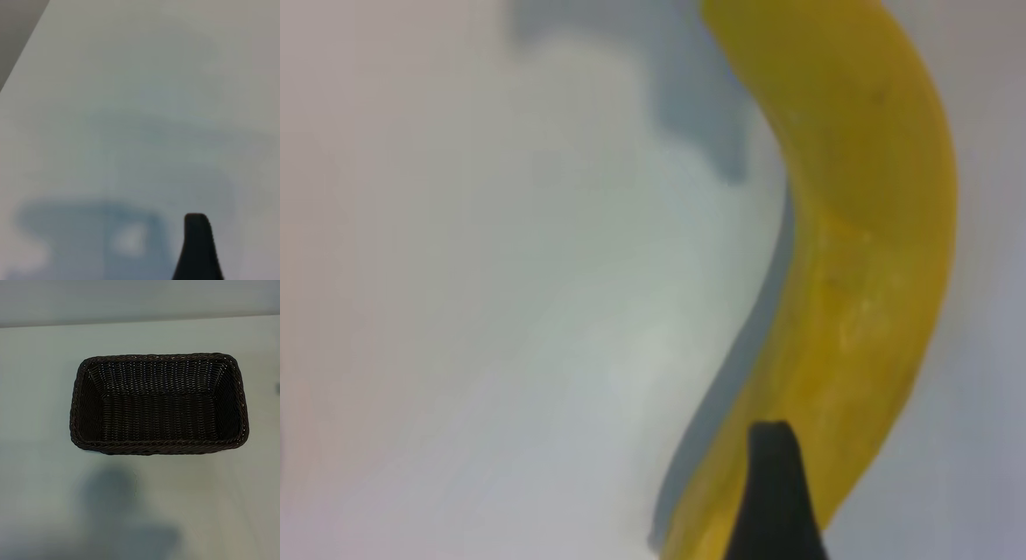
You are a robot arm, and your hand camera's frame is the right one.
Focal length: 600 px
Between the surface at <521, 513> and the surface at <988, 157>, the one that comes first in depth is the surface at <988, 157>.
Along the camera's viewing axis, the surface at <386, 406> is 21.6 cm out.
The camera's distance to the surface at <625, 145> comes out to 19.2 cm.
In camera coordinates, the surface at <600, 208> has a depth of 19.7 cm.
